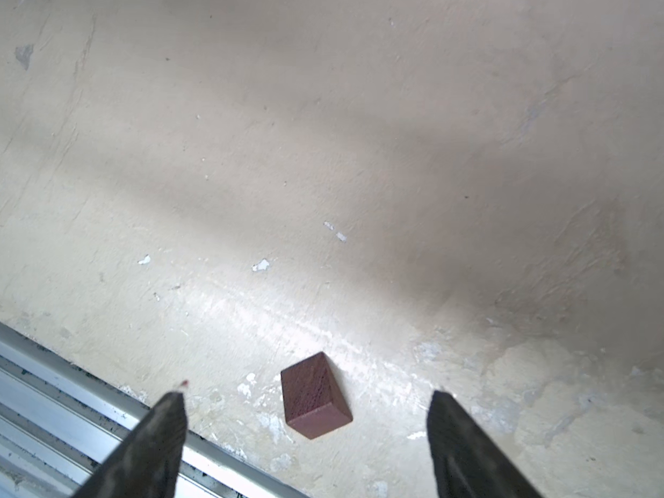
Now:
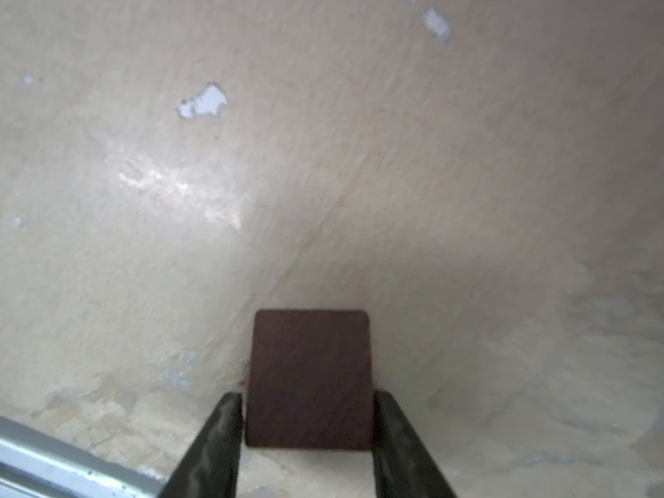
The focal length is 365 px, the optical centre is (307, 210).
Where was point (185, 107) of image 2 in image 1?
[254, 267]
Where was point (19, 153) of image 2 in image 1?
[191, 286]
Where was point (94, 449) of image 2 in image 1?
[203, 432]
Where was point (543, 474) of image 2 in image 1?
[423, 443]
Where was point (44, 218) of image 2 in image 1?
[197, 312]
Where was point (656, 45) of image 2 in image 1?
[418, 241]
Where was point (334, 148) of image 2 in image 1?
[308, 281]
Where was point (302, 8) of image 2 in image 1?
[295, 233]
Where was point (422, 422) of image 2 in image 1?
[358, 411]
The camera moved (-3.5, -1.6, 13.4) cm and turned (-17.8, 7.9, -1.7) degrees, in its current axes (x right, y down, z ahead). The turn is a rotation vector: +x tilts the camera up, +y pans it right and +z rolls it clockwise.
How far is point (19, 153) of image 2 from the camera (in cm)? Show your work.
Same point in image 1: (191, 286)
Lens distortion: small
Corrected for the turn = (191, 286) rotated by (17.8, -7.9, 1.7) degrees = (134, 168)
Disparity in x = 134 − 19 = 115 px
Pixels from centre = 134 − 307 = -173 px
Depth = (focal length × move right − pixels from centre × move ahead) ÷ disparity = (365 × (-3.5) − (-173) × 13.4) ÷ 115 = (-1277.5 − (-2318.2)) ÷ 115 = 1040.7 ÷ 115 = 9.0 cm
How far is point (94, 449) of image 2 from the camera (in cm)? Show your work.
Same point in image 1: (203, 432)
Lens distortion: small, but non-square pixels can throw off triangulation
Depth by eye ≈ 11.3 cm
